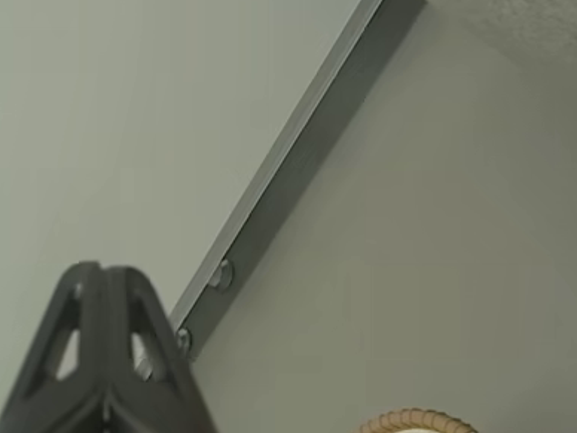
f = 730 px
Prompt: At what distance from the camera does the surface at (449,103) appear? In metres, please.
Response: Its depth is about 0.691 metres.

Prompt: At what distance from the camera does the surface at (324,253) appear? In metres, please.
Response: Its depth is about 0.762 metres.

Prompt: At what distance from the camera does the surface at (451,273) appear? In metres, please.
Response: Its depth is about 0.638 metres.

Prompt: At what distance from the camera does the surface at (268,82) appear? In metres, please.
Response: Its depth is about 0.700 metres.

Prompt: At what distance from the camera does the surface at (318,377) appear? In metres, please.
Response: Its depth is about 0.723 metres.

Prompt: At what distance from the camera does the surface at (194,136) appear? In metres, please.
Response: Its depth is about 0.698 metres.

